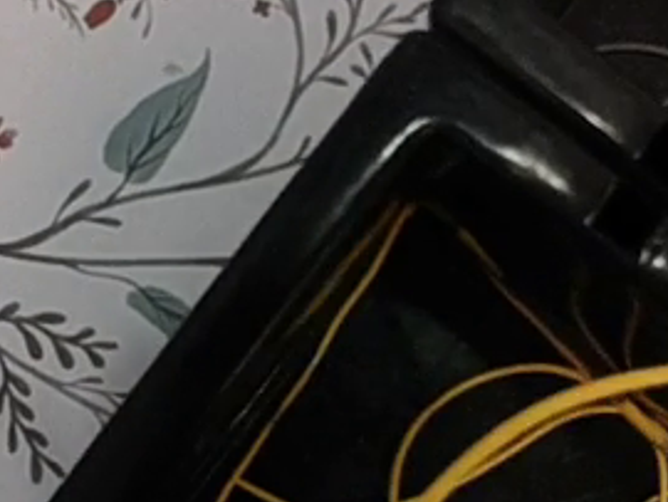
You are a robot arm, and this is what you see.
### Looking at this photo, what's the depth of the black tray at (530, 82)?
9.8cm.

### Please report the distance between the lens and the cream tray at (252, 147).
No cream tray visible.

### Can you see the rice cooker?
No.

### Tell me the distance from the viewpoint to point (186, 255).
17.7cm.

